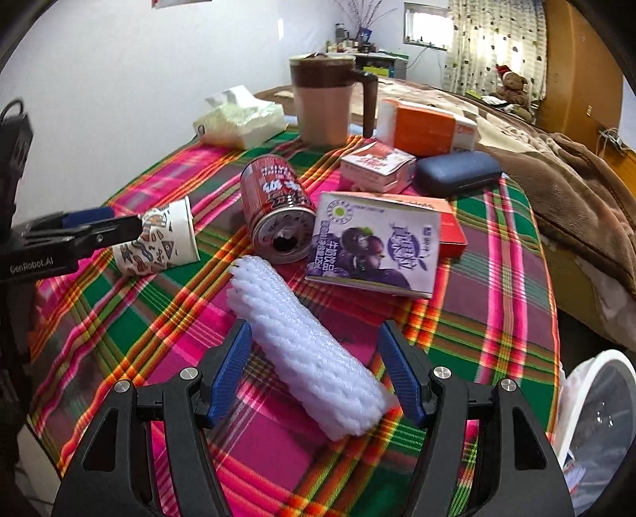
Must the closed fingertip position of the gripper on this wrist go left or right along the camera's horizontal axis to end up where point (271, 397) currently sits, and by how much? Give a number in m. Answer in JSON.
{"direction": "left", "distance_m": 0.022}

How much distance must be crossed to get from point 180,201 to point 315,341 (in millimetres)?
164

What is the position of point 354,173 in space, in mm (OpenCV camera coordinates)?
(40, -83, 213)

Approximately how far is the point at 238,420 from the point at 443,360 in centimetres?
12.0

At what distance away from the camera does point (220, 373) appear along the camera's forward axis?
77 mm

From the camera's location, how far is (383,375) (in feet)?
0.40

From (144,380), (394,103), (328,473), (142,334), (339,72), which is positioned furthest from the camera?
(394,103)

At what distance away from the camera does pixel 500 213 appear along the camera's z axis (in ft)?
0.68

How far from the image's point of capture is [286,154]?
30.2 cm

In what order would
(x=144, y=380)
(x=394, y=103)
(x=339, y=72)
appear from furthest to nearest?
(x=394, y=103) > (x=339, y=72) > (x=144, y=380)

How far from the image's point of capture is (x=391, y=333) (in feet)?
0.33

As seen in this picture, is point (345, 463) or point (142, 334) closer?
point (345, 463)

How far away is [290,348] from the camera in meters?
0.10

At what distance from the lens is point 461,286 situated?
154 millimetres

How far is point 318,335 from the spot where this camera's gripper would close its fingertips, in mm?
18

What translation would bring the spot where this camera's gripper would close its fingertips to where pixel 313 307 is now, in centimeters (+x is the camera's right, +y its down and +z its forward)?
(0.0, -0.9, 2.3)

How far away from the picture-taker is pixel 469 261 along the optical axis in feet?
0.55

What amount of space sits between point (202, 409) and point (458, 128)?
0.37m

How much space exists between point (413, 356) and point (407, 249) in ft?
0.20

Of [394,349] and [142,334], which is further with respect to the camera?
[142,334]

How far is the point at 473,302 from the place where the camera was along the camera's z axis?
0.14 metres

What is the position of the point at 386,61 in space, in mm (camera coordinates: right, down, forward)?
(697, -1871, 1610)

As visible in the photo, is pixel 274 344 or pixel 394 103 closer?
pixel 274 344

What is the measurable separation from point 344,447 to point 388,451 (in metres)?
0.02

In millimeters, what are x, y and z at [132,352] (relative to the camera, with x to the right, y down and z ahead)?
(-126, 62, 130)

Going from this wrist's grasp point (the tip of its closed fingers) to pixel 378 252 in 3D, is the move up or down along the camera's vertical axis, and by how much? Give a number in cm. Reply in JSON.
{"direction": "up", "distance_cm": 4.2}

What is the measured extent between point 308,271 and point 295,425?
8.2 centimetres
